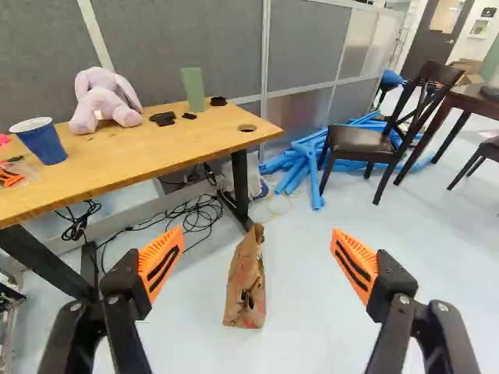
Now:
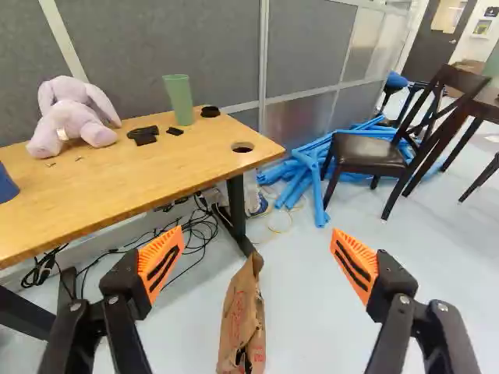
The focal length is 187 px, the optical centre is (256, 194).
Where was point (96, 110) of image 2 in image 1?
[123, 97]
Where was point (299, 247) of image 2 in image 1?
[297, 227]
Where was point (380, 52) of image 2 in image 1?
[375, 51]
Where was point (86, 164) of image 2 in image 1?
[118, 140]
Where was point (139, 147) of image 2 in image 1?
[160, 128]
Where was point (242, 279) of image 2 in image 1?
[245, 246]
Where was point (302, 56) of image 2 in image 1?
[300, 54]
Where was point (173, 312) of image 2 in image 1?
[184, 278]
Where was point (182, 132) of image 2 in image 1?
[195, 116]
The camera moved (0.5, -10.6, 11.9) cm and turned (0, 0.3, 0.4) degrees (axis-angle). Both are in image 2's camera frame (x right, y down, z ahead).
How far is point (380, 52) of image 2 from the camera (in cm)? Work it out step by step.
Same point in image 1: (375, 51)
Lens distortion: small
With the camera's turn undone = (375, 51) rotated by (0, -0.3, -0.4) degrees = (373, 51)
Disparity in x = 373 - 380 = -7 px, too small to triangulate
Estimated depth: about 167.3 cm
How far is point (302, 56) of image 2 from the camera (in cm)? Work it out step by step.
Same point in image 1: (300, 54)
Lens distortion: small
With the camera's turn undone = (300, 54) rotated by (0, -0.3, -0.4) degrees = (298, 54)
Disparity in x = 298 - 302 = -4 px, too small to triangulate
Estimated depth: about 118.7 cm
